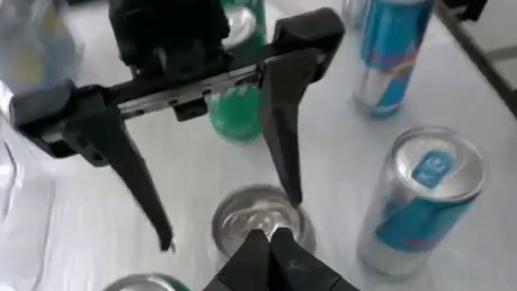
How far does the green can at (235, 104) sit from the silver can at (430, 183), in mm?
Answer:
~203 millimetres
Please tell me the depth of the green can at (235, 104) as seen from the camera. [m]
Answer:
~0.349 metres
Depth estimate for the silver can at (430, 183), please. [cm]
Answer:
~19.3 centimetres
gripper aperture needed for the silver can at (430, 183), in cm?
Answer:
~4.9 centimetres
